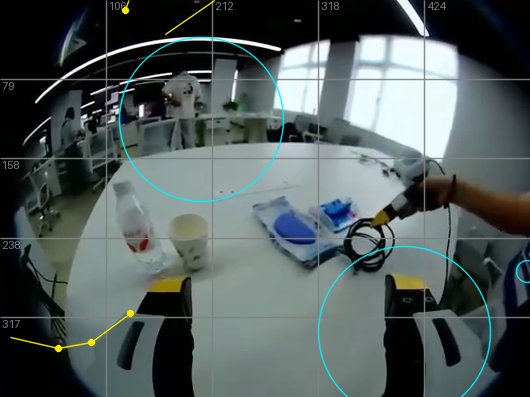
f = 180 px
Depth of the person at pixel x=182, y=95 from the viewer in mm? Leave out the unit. 1719
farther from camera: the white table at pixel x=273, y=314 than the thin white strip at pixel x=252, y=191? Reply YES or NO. NO
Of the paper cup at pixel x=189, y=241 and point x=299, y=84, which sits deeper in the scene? point x=299, y=84
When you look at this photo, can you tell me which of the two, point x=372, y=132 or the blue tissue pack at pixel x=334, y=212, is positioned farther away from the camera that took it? point x=372, y=132
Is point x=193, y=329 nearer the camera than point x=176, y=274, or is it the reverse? point x=193, y=329
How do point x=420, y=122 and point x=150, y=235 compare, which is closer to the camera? point x=150, y=235
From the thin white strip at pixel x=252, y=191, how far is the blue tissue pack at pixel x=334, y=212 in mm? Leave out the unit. 248
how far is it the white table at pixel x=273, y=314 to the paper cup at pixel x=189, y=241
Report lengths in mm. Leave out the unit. 163
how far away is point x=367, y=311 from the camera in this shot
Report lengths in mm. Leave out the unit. 235
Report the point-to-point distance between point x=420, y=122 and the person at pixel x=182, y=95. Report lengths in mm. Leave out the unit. 3121
